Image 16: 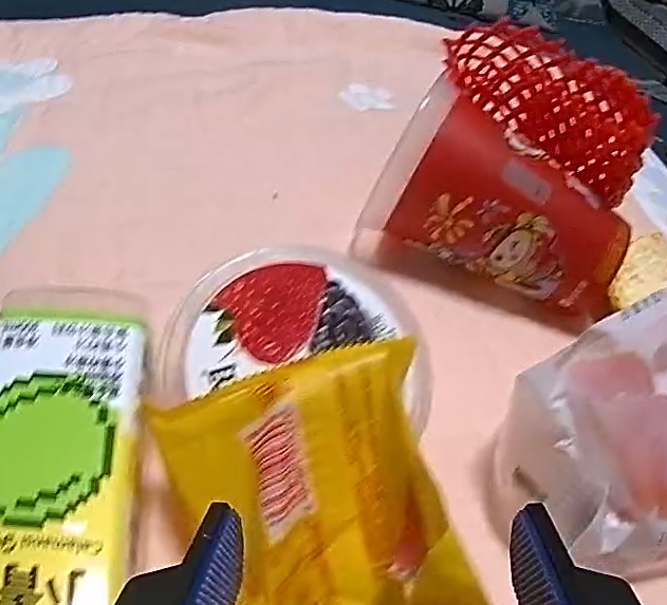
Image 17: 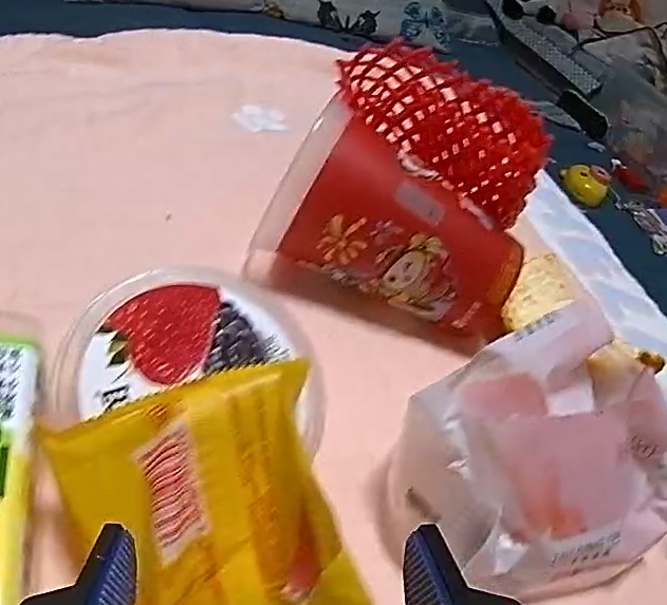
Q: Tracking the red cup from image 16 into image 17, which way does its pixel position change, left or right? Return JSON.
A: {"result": "left"}
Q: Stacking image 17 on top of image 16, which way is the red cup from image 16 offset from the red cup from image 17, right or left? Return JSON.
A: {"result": "right"}
